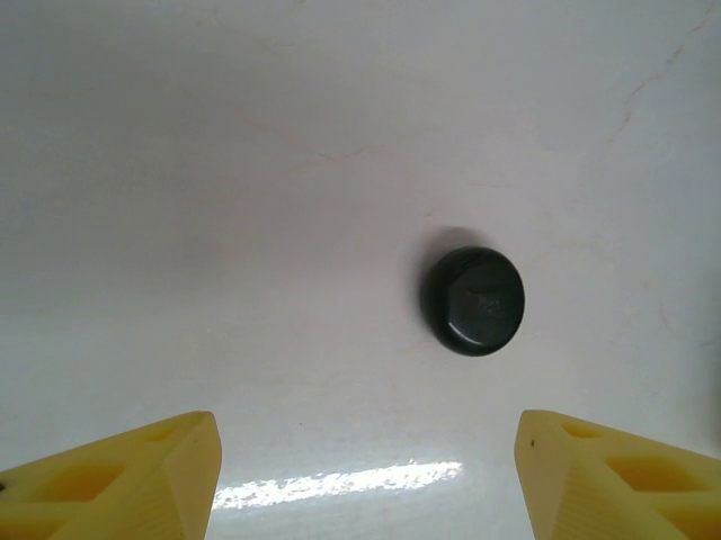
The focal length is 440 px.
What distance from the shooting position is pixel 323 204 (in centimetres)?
18.3

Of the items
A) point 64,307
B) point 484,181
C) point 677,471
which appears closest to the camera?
point 677,471

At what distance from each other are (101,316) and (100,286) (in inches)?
0.42

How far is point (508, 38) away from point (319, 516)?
23.8 centimetres

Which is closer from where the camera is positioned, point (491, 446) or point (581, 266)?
point (491, 446)

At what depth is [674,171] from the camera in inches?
10.40

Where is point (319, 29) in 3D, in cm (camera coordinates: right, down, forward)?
(-1.7, -9.9, 18.1)

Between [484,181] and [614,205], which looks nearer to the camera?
[484,181]

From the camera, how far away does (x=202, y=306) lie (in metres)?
0.166

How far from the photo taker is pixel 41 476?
0.062m

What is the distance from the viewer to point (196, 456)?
0.078m

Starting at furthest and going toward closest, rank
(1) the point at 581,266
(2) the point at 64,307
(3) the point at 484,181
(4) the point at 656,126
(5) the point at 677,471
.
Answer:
(4) the point at 656,126 → (1) the point at 581,266 → (3) the point at 484,181 → (2) the point at 64,307 → (5) the point at 677,471

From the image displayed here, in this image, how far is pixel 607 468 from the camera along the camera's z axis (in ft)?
0.209

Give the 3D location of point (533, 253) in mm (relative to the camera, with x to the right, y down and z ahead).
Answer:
(87, -8, 224)

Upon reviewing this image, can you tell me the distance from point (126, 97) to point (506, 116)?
167 millimetres

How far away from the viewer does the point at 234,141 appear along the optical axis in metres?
0.170

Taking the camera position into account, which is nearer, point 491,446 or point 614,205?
point 491,446

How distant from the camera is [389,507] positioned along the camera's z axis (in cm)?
19.6

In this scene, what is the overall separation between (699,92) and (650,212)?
8.7 cm

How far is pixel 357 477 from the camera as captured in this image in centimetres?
19.0

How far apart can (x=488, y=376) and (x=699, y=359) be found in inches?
6.36

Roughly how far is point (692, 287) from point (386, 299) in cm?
20.9

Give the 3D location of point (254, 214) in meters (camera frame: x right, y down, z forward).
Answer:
(-0.042, -0.021, 0.173)
